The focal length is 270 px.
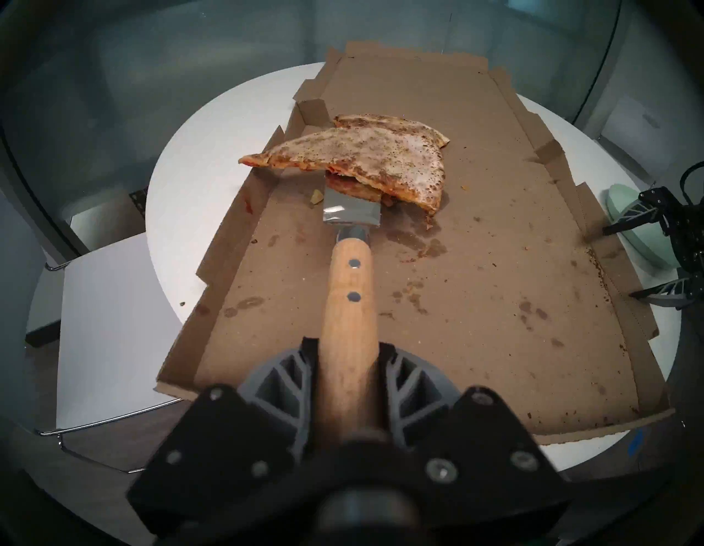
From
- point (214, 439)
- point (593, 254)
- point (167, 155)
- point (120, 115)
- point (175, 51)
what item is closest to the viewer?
point (214, 439)

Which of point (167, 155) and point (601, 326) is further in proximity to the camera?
point (167, 155)

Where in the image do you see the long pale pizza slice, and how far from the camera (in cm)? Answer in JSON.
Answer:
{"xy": [365, 152], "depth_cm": 23.4}

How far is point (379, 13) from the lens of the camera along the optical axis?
2.114ft

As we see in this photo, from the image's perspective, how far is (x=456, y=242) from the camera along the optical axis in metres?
0.29

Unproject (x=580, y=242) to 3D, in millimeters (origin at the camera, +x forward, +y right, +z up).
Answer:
(309, 300, 37)

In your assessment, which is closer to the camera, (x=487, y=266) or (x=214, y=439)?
(x=214, y=439)

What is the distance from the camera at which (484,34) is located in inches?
31.54

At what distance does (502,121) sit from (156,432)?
1290 millimetres

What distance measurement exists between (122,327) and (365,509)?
0.62 m

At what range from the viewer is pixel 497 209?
328 millimetres

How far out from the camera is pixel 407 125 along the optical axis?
1.300 feet

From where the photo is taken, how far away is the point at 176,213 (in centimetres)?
29.2

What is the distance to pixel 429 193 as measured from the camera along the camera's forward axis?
223mm

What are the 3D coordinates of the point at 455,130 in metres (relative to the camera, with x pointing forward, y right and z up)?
(0.445, 0.185, 0.248)

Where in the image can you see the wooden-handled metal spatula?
(348, 290)

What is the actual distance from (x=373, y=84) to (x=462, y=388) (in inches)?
23.76

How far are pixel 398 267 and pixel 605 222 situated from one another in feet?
0.96

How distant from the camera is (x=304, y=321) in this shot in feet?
0.74
